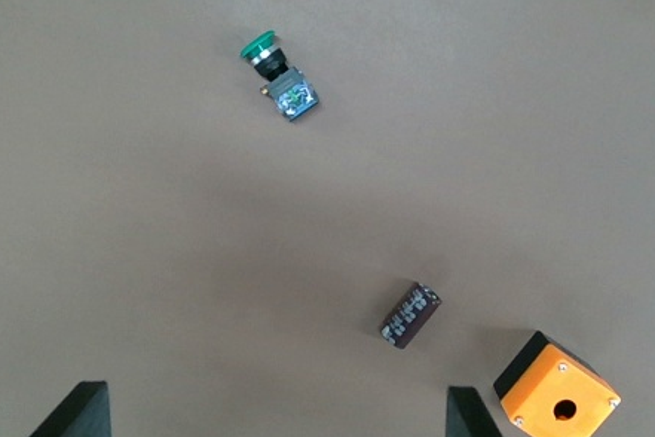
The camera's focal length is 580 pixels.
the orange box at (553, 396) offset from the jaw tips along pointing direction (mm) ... 346
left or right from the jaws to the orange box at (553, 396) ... right
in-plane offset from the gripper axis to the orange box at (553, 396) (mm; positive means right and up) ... [228, -171]
